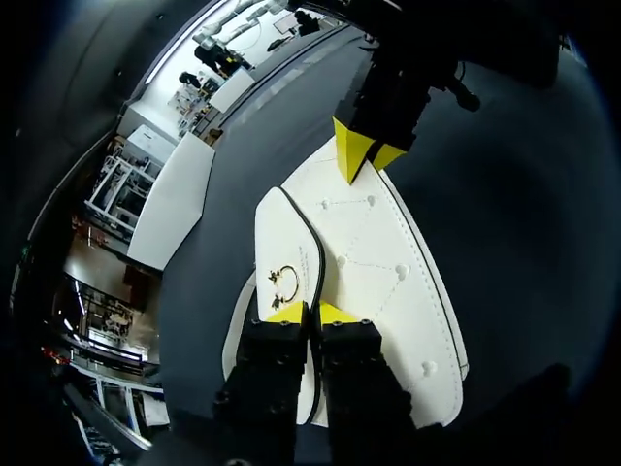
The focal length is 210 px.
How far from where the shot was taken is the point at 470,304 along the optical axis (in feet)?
0.351

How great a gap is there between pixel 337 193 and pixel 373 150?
1.59 inches

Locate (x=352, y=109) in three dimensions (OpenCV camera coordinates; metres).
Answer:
(0.026, -0.075, 0.108)

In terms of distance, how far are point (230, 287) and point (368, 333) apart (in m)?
0.247

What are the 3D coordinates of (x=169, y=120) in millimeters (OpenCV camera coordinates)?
(-3686, -2892, 3857)

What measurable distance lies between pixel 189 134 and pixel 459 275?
839mm

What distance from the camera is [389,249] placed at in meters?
0.103

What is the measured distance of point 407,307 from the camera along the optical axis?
0.085 meters

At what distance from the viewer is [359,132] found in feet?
0.380

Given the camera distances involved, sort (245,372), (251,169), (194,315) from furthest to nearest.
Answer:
(251,169)
(194,315)
(245,372)

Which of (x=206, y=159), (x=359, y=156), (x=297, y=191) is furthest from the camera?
(x=206, y=159)

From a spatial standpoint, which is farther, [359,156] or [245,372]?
[359,156]

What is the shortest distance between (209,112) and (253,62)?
5.488 ft

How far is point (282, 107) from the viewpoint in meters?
0.468

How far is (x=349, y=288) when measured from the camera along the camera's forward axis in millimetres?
113

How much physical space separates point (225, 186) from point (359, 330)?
454 mm

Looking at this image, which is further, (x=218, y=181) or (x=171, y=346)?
(x=218, y=181)

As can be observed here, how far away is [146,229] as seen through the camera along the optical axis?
43.0 cm

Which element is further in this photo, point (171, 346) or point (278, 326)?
point (171, 346)

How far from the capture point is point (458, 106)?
0.166 m

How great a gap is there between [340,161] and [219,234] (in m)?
0.301

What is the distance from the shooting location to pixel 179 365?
0.960 ft

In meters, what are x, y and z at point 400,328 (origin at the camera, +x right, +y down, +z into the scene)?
(0.043, 0.046, 0.083)
